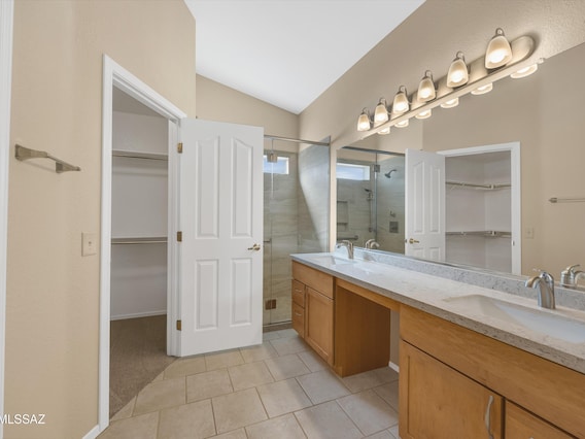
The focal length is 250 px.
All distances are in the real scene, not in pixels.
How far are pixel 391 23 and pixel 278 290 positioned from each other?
2883 mm

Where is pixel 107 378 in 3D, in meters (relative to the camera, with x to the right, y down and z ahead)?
(-1.08, 0.93, 1.46)

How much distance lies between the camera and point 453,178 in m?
1.71

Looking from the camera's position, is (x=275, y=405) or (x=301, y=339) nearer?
(x=275, y=405)

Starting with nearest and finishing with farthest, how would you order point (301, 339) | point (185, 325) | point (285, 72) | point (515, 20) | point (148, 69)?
point (515, 20) → point (148, 69) → point (185, 325) → point (301, 339) → point (285, 72)

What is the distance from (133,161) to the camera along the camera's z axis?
3.14 meters

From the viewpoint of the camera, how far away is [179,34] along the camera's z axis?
7.34 ft

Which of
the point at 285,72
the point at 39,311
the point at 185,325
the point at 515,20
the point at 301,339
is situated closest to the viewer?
the point at 39,311

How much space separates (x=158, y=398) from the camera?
171 centimetres

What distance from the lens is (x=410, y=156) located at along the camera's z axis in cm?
206

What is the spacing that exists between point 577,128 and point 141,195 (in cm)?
378

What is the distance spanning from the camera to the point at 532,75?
4.33 feet

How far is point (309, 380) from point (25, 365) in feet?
5.38

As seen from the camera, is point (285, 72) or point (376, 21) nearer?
point (376, 21)

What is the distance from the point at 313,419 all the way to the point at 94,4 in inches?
105

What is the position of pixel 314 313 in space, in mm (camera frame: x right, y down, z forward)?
(188, 813, 2201)

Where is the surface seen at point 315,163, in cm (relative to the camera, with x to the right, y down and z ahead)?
(30, -73, 332)

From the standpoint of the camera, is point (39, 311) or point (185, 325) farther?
point (185, 325)

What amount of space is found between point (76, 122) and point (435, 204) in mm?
2239

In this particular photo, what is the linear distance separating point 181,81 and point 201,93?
144 centimetres

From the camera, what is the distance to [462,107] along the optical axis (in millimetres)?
1661

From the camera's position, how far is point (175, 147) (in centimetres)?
223

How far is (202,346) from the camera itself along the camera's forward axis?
7.38 ft
